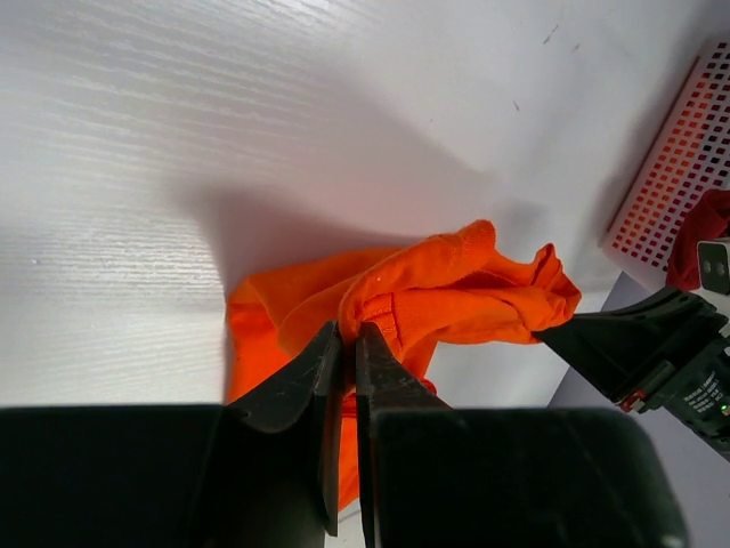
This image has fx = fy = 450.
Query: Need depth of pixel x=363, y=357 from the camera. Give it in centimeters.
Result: 10.6
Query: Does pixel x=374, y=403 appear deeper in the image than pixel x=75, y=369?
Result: No.
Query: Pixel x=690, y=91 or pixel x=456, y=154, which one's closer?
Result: pixel x=456, y=154
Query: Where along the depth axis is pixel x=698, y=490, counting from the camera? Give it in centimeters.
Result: 68.5
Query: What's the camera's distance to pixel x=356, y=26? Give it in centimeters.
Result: 23.4
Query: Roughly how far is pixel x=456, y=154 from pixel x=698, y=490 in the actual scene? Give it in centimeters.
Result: 70.7
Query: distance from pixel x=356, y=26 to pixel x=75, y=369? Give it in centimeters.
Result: 22.9
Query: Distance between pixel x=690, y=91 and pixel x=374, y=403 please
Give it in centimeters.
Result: 61.4
